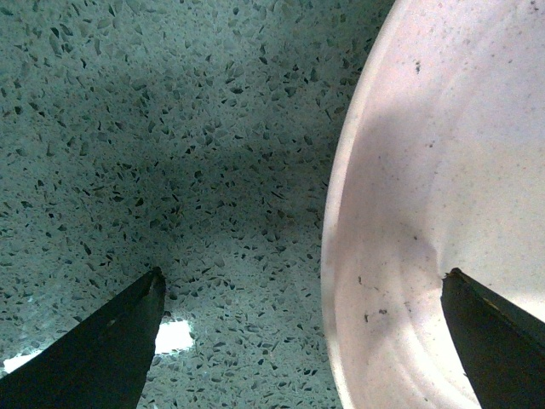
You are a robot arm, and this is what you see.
From the camera, how far is point (206,161)?

10cm or so.

Point (140,300) is less than 20cm from camera, true?

Yes.

How far into the scene is point (293,37), counting from the camera?

Looks like 9cm.

What is the true 3D distance from point (308,143) to point (412,163)?

Just about 3cm.

If I drew a straight line from point (140,300) to point (213,210), how long would it be?

Roughly 3cm in a straight line.

Guess how far point (274,179) is from the lens.

Close to 10cm.

